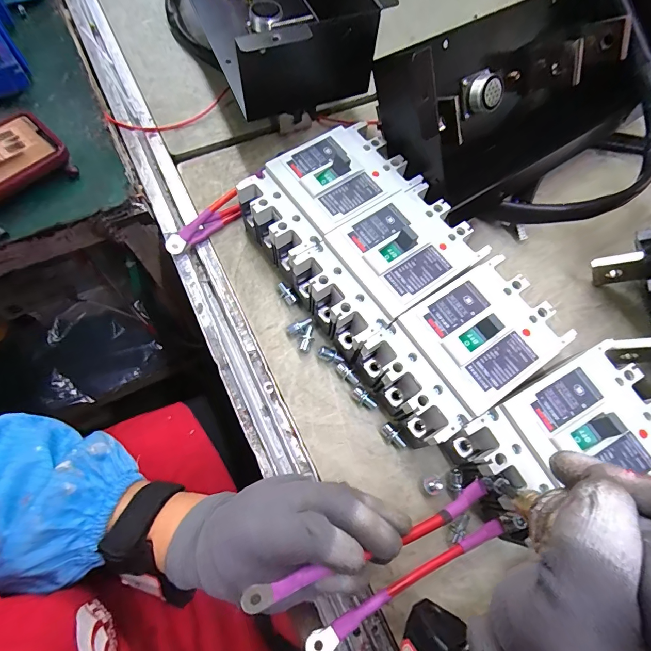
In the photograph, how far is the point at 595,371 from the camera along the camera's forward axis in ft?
0.94

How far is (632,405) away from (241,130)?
0.46m

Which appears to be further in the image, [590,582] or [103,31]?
[103,31]

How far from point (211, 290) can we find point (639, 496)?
1.146 ft

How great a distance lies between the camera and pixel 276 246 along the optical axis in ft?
1.11

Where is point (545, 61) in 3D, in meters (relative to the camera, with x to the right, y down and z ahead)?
(0.251, -0.301, 0.432)

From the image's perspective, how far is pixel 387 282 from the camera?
0.30m

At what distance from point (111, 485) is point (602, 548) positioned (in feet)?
0.95

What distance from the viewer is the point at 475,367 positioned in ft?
0.92

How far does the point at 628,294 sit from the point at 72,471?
0.52 metres

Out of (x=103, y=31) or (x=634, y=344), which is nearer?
(x=634, y=344)

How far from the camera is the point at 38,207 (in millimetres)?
355

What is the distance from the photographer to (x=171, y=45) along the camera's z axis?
1.575ft

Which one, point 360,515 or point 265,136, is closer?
point 360,515

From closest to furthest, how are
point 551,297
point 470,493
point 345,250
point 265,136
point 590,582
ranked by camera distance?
point 590,582 < point 470,493 < point 345,250 < point 551,297 < point 265,136

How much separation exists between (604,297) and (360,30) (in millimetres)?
350

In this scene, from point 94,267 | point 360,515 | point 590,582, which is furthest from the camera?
point 94,267

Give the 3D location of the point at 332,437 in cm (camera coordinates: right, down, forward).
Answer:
(0.6, 9.5, 32.4)

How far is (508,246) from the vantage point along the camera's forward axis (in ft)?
1.33

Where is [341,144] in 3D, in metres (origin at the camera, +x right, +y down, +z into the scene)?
(0.015, -0.171, 0.358)

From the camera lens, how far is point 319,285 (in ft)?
1.01

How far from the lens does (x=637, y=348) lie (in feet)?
1.06

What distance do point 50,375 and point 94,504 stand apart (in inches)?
21.17
